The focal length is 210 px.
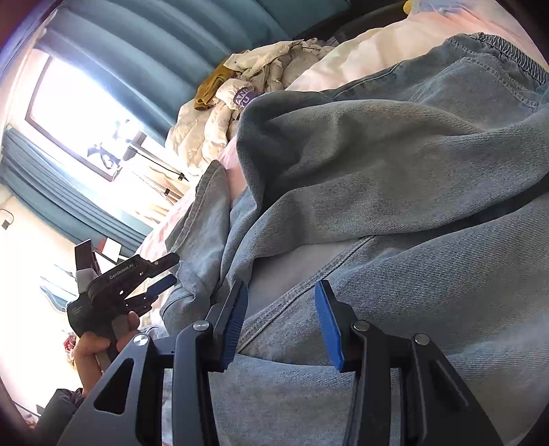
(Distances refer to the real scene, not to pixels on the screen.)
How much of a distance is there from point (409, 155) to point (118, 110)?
1.53 m

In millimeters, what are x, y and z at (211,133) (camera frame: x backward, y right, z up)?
(-794, -287, 412)

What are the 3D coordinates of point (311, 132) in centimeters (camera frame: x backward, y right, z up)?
(-17.8, 3.0, 9.1)

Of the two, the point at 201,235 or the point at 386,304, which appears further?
the point at 201,235

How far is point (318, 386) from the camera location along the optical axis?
10.5 cm

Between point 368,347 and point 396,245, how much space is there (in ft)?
0.28

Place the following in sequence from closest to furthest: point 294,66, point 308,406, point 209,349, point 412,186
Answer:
point 209,349
point 308,406
point 412,186
point 294,66

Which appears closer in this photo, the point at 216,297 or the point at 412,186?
the point at 412,186

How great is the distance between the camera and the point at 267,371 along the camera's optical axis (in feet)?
0.44

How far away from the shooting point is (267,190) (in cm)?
20.8

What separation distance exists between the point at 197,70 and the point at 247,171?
1254 mm

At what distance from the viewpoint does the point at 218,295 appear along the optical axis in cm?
22.3

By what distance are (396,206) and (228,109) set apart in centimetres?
86.1

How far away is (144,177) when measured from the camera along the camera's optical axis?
103.9 cm

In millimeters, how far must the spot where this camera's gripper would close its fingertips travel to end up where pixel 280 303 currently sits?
37

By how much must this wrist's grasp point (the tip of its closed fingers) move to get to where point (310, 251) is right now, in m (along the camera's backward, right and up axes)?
(-0.049, 0.025, 0.018)

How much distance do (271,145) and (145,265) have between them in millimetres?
194

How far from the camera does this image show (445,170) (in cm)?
11.5

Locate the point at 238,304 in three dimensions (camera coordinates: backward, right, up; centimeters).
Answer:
(-10.0, -2.1, -3.7)

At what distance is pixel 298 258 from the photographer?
184 millimetres

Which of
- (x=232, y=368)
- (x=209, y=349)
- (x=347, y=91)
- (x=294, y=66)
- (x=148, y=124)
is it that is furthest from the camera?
(x=148, y=124)

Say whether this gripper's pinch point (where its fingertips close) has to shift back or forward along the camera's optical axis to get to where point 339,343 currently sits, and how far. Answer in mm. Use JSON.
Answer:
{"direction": "back", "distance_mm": 58}

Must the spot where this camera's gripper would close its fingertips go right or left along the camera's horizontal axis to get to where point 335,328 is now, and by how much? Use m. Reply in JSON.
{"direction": "right", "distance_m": 0.022}

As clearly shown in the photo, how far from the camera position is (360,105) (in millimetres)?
141

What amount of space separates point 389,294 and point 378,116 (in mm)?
133

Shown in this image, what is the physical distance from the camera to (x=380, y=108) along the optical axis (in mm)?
133

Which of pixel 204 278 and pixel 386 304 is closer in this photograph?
pixel 386 304
